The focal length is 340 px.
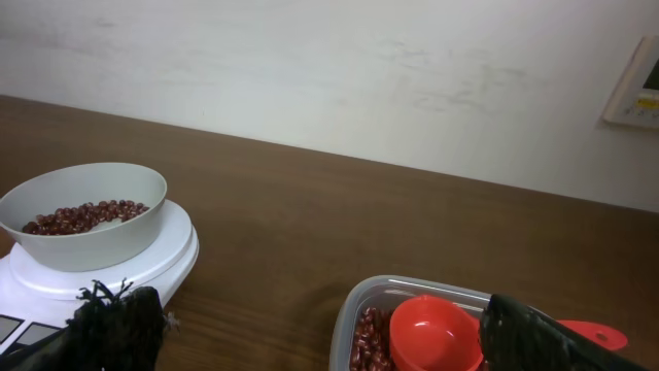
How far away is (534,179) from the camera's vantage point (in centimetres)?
59.5

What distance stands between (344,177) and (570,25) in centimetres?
40.3

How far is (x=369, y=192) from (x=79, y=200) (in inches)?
14.44

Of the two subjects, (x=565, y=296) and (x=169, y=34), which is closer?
(x=565, y=296)

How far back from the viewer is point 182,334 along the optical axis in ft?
0.900

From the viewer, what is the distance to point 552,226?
500 mm

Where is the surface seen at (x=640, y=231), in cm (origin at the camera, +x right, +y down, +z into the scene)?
(49.1, 7.3, 51.7)

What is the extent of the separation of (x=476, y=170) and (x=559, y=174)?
140 mm

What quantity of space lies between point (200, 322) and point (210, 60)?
1.565ft

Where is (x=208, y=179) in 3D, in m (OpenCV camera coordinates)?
(-0.177, -0.008, 0.500)

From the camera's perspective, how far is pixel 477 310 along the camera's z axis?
0.804ft

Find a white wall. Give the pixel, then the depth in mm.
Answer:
[308, 71], 580 mm

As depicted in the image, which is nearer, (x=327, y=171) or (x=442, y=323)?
(x=442, y=323)

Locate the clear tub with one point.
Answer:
[359,308]

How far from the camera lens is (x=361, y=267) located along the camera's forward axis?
0.372 metres

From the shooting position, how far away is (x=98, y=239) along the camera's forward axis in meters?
0.247

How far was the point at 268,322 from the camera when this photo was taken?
29.5 centimetres

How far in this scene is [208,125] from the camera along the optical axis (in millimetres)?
661

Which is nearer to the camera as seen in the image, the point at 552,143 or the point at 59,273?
the point at 59,273
